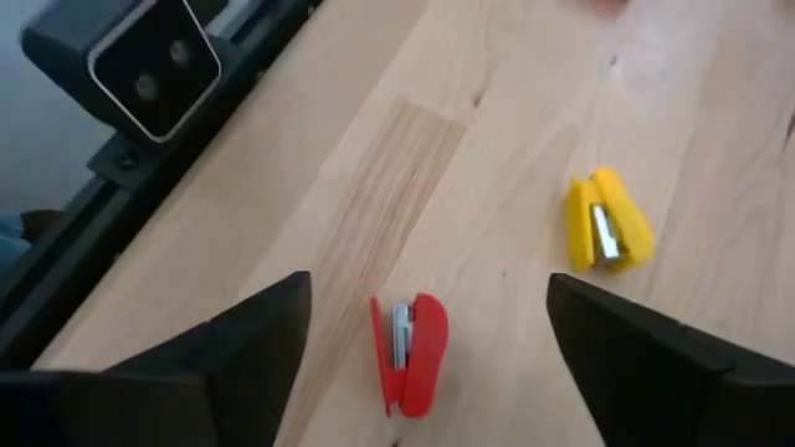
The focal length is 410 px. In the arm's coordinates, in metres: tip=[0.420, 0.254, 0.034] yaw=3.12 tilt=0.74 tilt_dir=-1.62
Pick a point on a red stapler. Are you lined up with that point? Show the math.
Red stapler: pixel (408, 354)
Where the gripper would land if it went straight down: (423, 310)
Error right in the picture ~ -0.005 m
Error up in the picture ~ -0.014 m
Picture right, in the arm's axes = (cos(yaw), sin(yaw)) = (cos(3.12), sin(3.12)) = (-1.000, 0.022)
Picture up, in the arm's axes = (-sin(yaw), cos(yaw)) = (-0.022, -1.000)
Move = error right * picture right + error up * picture up = -0.005 * (-1.000, 0.022) + (-0.014) * (-0.022, -1.000) = (0.005, 0.014) m
Goal = tip + move = (0.420, 0.254) + (0.005, 0.014) = (0.425, 0.268) m
Length of the move = sqrt(0.005**2 + 0.014**2) = 0.015 m
Lined up (within 0.02 m)? 0.015 < 0.02, so yes
